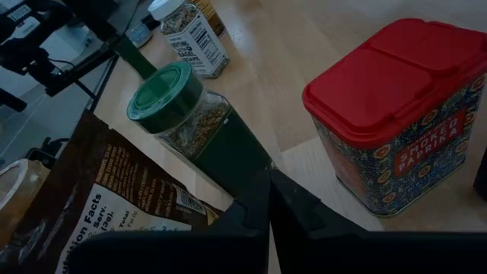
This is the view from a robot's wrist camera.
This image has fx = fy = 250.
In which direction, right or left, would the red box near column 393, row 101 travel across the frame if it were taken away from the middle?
right
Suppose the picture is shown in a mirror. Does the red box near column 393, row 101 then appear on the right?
no
